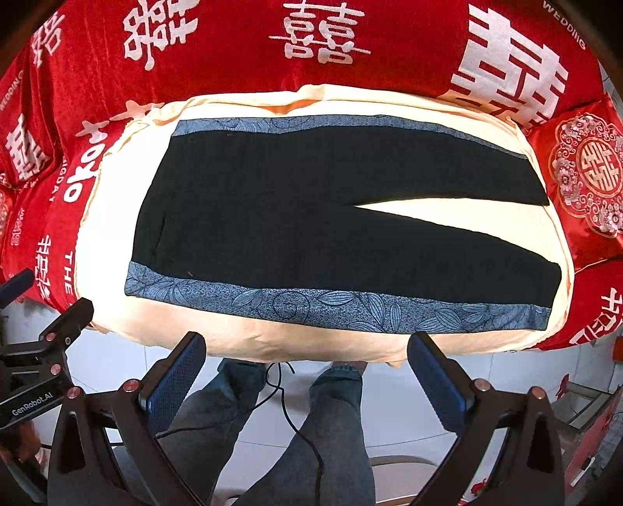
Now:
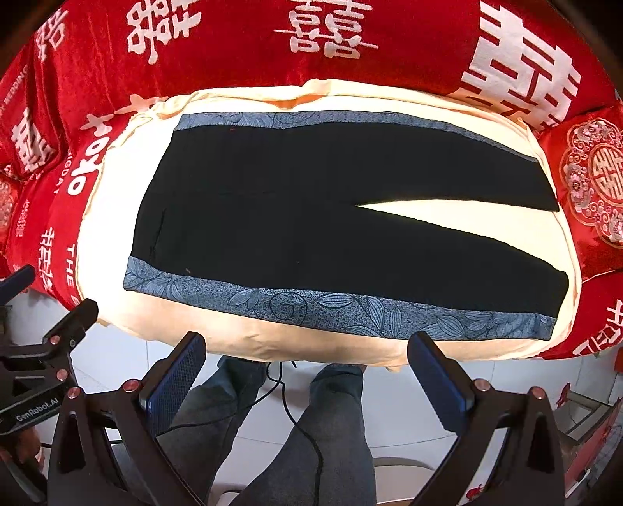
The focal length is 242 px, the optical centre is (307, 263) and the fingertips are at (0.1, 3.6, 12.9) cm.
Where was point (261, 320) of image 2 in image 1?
[265, 321]
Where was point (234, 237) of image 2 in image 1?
[235, 239]
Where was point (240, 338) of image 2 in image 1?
[243, 340]
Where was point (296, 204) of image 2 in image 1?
[295, 206]
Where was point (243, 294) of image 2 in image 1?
[246, 294]
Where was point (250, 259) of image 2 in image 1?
[252, 261]
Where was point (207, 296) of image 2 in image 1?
[211, 298]
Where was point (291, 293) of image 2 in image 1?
[293, 292]
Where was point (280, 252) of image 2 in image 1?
[281, 253]
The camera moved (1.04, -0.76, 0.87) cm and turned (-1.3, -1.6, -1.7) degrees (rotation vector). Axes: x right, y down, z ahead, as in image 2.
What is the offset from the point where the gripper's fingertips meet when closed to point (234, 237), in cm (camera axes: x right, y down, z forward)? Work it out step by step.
Same point in image 1: (235, 239)
Lens distortion: small
With the camera's turn undone = (235, 239) rotated by (1.3, 1.6, 1.7) degrees = (243, 232)
Shift in x = 243 − 234 = 9 px, too small to triangulate
Depth ≈ 32.1 cm
Right of the camera ≈ -10.0 cm
Down from the camera ≈ -3.6 cm
From the fingertips = (right, down, depth) − fingertips = (-10.0, -3.6, 32.1) − (0.1, 3.6, 12.9) = (-10.1, -7.2, 19.2) cm
If I closed now, would that point be between the fingertips? no
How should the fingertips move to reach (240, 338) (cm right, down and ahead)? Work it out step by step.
Same point in image 1: (243, 340)
Lens distortion: small
With the camera's turn undone = (243, 340) rotated by (1.3, 1.6, 1.7) degrees = (248, 332)
Shift in x = 248 − 240 = 8 px, too small to triangulate
Depth ≈ 35.5 cm
Right of the camera ≈ -10.4 cm
Down from the camera ≈ 11.7 cm
From the fingertips = (right, down, depth) − fingertips = (-10.4, 11.7, 35.5) − (0.1, 3.6, 12.9) = (-10.5, 8.1, 22.6) cm
If I closed now, would that point be between the fingertips? no
